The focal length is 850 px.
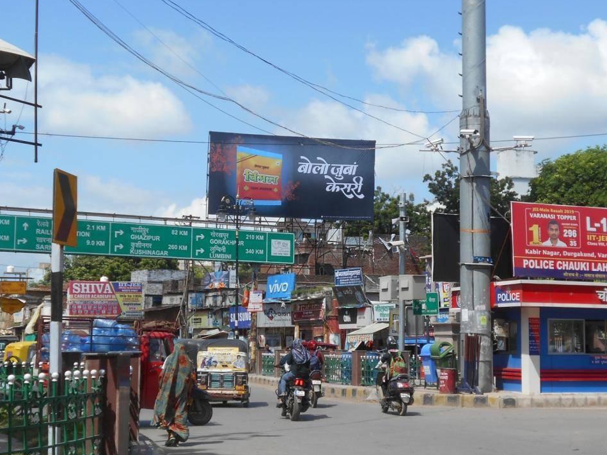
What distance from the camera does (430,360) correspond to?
26285mm

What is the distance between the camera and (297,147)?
43296mm

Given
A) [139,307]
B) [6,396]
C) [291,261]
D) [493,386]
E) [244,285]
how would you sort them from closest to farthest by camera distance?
[6,396]
[493,386]
[139,307]
[291,261]
[244,285]

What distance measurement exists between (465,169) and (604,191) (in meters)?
28.9

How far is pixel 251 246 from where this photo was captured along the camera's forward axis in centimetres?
3995

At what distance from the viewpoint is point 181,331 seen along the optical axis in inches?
1921

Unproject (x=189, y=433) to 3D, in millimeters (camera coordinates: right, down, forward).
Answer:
(-1984, 3594, 14724)

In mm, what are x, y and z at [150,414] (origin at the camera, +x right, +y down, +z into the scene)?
(-3531, 4322, 19529)

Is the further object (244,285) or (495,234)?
(244,285)

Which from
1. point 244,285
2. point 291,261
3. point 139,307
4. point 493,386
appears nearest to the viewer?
point 493,386

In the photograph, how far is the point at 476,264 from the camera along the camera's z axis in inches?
909

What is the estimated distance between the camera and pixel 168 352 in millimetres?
18667

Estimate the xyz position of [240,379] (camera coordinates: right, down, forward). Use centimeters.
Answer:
(-162, 390, 2162)

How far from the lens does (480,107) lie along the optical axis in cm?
2348

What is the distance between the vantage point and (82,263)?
73.4m

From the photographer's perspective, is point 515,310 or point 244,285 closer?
point 515,310

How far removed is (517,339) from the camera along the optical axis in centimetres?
2376

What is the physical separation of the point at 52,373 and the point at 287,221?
1498 inches

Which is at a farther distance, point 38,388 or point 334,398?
point 334,398

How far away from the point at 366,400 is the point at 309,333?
68.2 feet

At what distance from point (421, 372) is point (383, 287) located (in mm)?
3332

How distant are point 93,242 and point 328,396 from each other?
14.4m

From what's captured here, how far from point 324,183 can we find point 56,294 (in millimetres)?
35506
